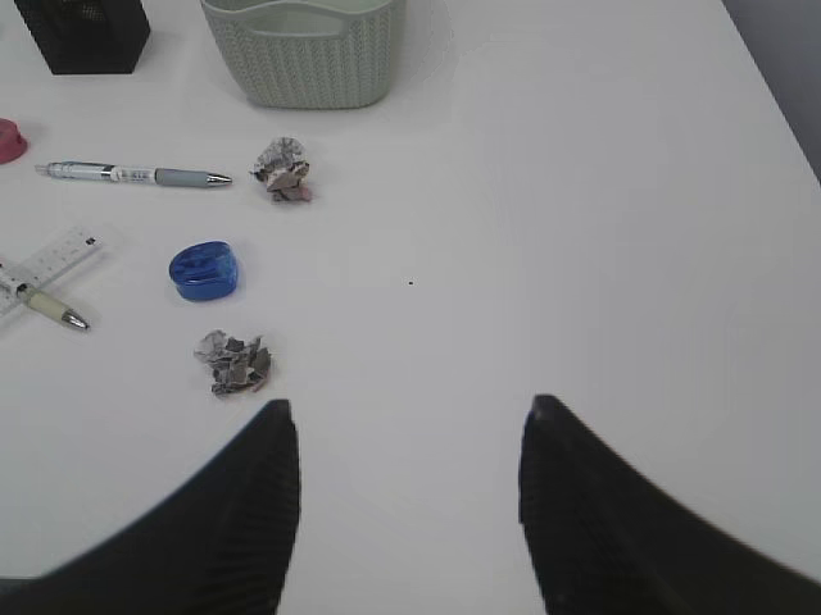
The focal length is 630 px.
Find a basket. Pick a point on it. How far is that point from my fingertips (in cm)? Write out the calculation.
Where the fingertips would meet: at (407, 415), depth ≈ 12.1 cm
Basket: at (305, 49), depth ≈ 46.7 cm
Ahead = object depth - fingertip depth = 46.7 - 12.1 = 34.6 cm
Right of the fingertips ≈ -7.9 cm
Down from the fingertips ≈ -19.9 cm
Total distance = √(ahead² + right² + down²) = √(34.6² + (-7.9)² + (-19.9)²) = 40.7 cm
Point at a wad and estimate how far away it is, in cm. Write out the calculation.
Position in the image: (234, 363)
Opposite edges: (221, 331), (249, 388)
Span in pixels = √((249 - 221)² + (388 - 331)²) = 64 px
Actual span ≈ 3.8 cm
Depth = focal length × actual span / span in pixels = 630 × 3.8 / 64 = 37.4 cm
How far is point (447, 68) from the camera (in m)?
0.57
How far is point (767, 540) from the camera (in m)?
0.32
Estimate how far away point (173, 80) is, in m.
0.56
